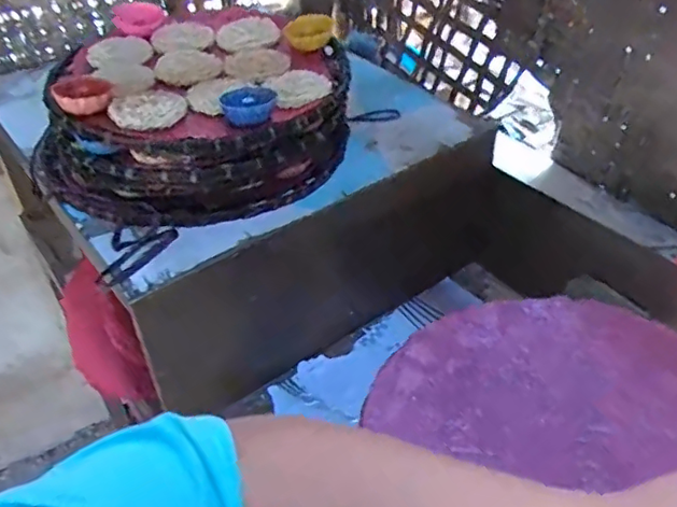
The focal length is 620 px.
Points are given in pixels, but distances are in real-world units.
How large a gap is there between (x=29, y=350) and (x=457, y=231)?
3.190 ft

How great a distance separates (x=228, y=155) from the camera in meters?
0.650

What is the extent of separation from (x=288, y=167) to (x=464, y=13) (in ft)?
1.689

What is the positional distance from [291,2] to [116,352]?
2.860ft

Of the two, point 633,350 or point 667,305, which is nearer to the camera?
point 633,350

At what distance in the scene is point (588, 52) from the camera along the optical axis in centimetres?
92.4

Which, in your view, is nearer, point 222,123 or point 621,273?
point 222,123

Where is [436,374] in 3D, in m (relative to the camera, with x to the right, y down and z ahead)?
(0.089, 0.110, 0.561)

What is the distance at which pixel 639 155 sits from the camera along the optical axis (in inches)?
36.20

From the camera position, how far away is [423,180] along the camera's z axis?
2.659ft

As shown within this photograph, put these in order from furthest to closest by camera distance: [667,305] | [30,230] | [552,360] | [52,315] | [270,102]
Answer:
[52,315]
[30,230]
[667,305]
[270,102]
[552,360]

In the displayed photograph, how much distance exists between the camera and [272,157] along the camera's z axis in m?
0.687

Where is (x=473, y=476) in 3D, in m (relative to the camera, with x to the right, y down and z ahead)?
(0.062, 0.102, 0.282)

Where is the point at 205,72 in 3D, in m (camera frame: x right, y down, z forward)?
(-0.161, -0.217, 0.749)

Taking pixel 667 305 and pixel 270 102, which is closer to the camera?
pixel 270 102

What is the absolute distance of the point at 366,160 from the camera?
30.86 inches

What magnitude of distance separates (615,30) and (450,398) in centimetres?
61.1

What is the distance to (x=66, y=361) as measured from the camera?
1387mm

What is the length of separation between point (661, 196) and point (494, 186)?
9.76 inches

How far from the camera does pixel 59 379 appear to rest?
1.397m

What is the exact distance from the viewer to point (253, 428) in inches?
12.97

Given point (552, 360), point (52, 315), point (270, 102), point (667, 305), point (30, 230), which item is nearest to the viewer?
point (552, 360)

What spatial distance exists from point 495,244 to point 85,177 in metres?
0.589
